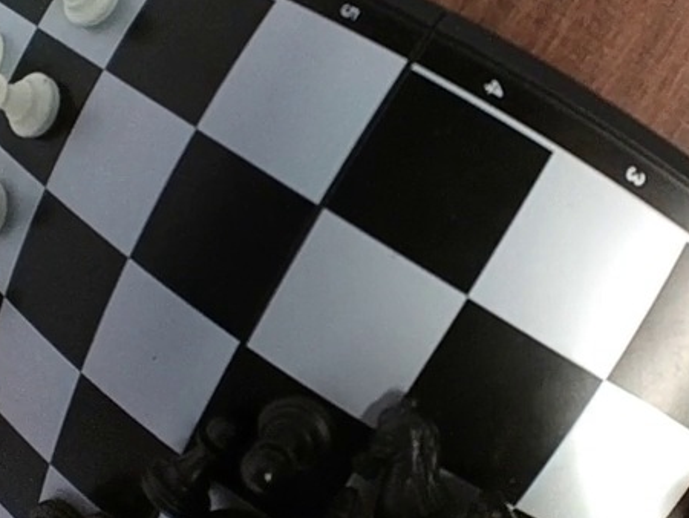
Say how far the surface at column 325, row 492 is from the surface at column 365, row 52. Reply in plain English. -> approx 88 millimetres
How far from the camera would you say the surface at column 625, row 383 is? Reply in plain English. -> 86 millimetres from the camera.
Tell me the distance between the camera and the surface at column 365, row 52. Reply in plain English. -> 95 millimetres or so.
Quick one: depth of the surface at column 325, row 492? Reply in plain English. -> Approximately 99 millimetres.
